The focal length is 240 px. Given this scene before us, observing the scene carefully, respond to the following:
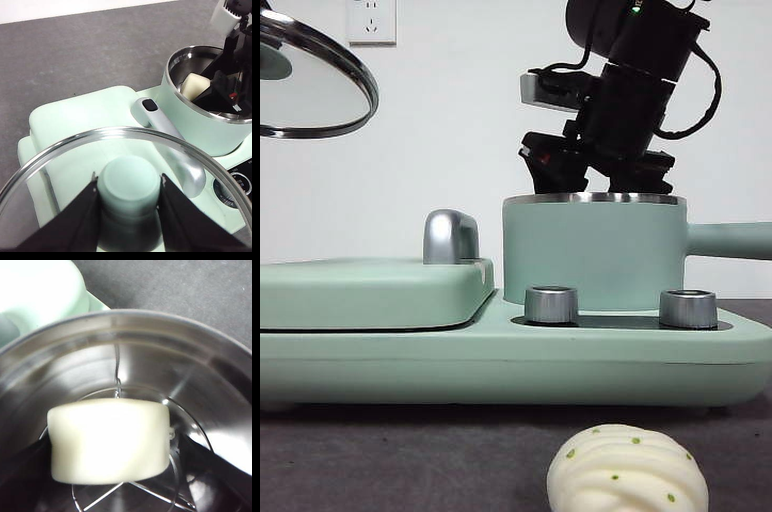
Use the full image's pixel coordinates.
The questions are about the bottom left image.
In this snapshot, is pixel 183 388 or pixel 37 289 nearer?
pixel 183 388

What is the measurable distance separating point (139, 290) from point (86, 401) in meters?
0.191

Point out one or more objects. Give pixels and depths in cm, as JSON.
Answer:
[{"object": "pot", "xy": [153, 349], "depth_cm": 10.5}, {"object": "plain bun", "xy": [109, 438], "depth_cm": 9.4}]

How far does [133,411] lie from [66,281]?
10.4 cm

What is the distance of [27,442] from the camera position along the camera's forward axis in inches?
4.69

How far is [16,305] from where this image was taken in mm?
146

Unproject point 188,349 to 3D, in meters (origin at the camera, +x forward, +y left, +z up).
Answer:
(0.099, -0.026, 0.015)

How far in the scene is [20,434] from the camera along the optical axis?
115 millimetres

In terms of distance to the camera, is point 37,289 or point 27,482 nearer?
point 27,482

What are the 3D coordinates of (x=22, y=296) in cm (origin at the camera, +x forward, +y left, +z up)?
(14.7, 6.5, 5.7)

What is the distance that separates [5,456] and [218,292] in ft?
0.835

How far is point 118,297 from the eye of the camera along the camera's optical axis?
25.0cm

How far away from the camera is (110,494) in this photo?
138 millimetres

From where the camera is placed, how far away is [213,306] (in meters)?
0.256

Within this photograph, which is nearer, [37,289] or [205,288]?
[37,289]

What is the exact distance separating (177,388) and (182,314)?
6.14 inches

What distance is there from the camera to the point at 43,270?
0.498 feet

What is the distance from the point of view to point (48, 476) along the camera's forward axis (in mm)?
113
